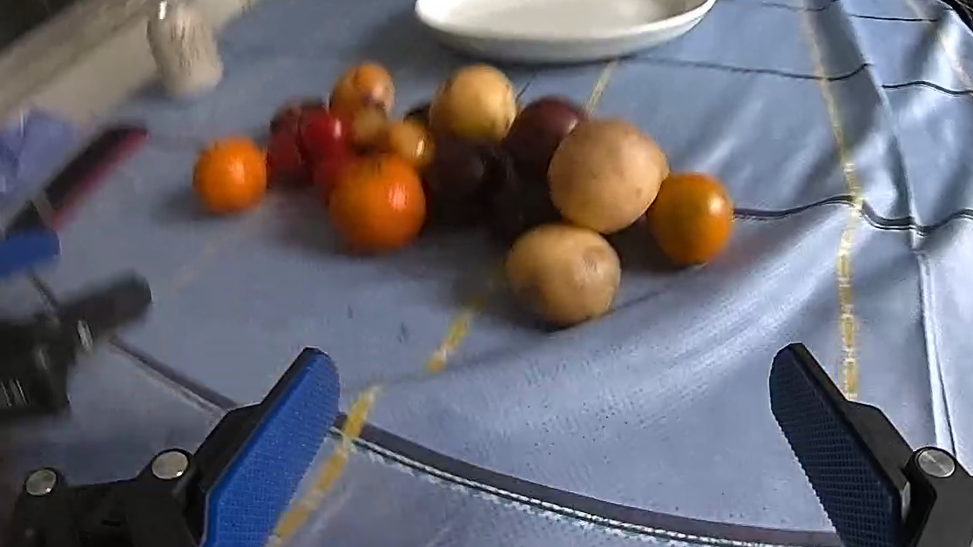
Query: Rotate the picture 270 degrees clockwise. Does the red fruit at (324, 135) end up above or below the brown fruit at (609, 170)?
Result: below
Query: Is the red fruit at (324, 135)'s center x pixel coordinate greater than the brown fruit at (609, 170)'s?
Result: no
